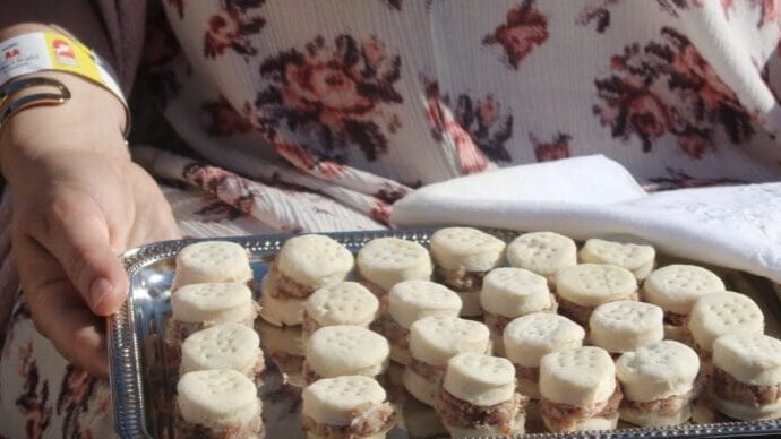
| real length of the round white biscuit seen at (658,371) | 4.1 centimeters |
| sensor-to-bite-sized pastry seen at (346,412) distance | 103.3 centimeters |
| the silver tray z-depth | 108.5 centimeters |
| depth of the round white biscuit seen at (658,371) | 105.7 centimeters |
